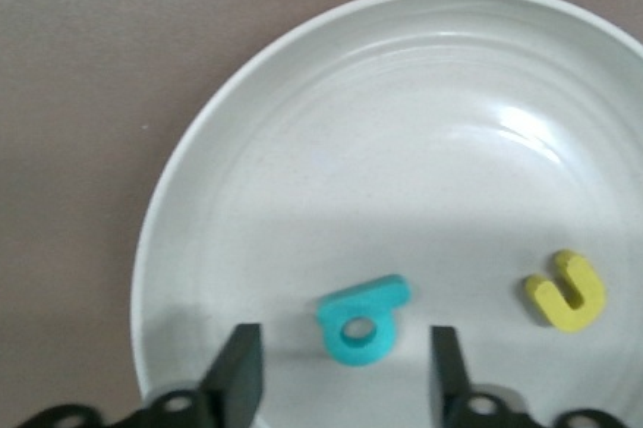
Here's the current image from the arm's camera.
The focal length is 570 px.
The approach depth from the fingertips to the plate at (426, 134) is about 3.5 cm.
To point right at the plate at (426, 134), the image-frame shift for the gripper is up.
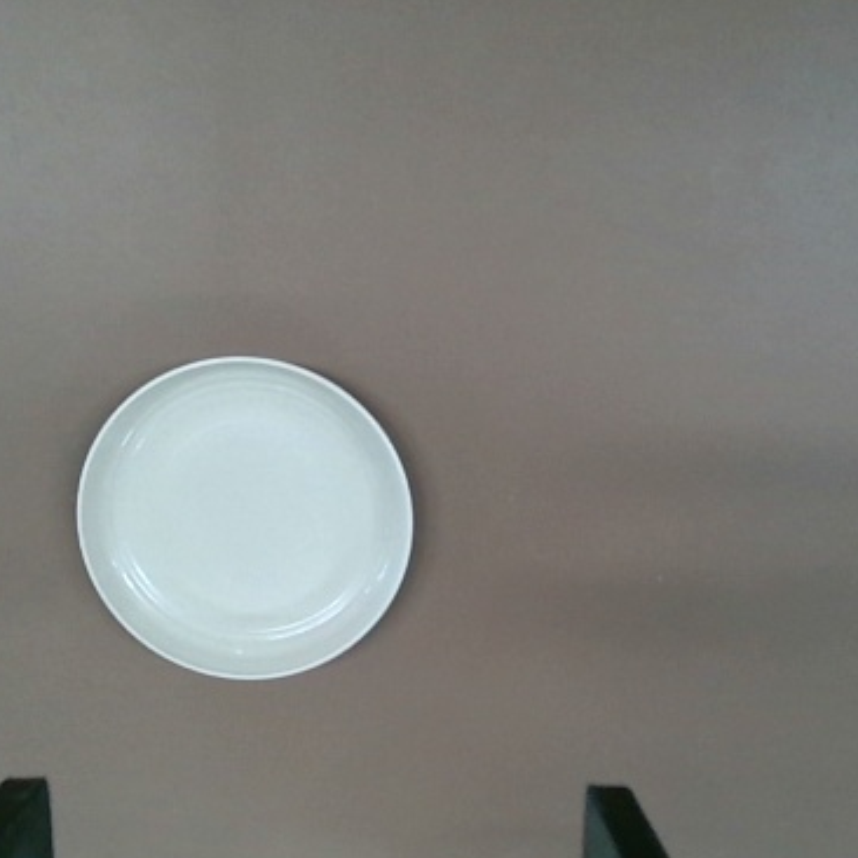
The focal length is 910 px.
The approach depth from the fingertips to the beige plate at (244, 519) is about 39.8 cm.
